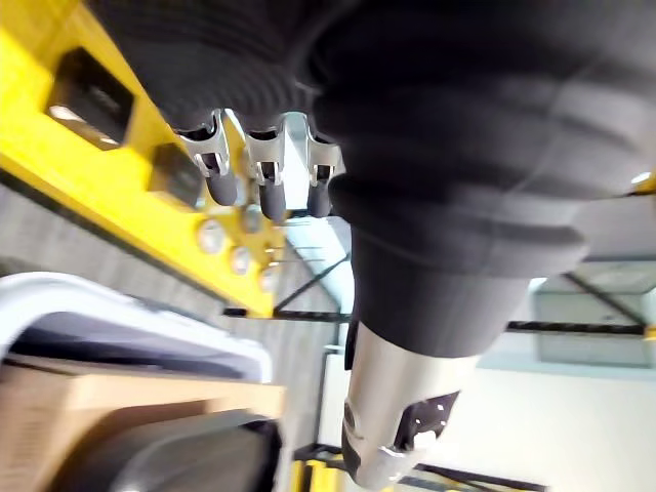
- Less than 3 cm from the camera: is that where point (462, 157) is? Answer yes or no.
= no
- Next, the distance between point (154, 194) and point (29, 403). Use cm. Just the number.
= 57.3
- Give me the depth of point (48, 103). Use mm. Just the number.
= 457
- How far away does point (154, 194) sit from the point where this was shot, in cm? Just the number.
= 63.8
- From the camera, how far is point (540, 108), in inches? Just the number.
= 2.2
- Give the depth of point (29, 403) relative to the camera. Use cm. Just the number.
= 15.1
